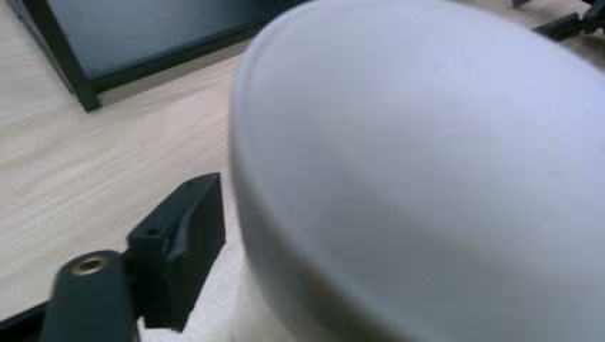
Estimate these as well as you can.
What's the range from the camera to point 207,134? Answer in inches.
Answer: 7.9
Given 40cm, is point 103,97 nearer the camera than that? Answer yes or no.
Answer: yes
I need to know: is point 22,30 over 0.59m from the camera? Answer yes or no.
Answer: no
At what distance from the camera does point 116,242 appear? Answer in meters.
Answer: 0.154
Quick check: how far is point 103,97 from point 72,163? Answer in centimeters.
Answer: 5.6
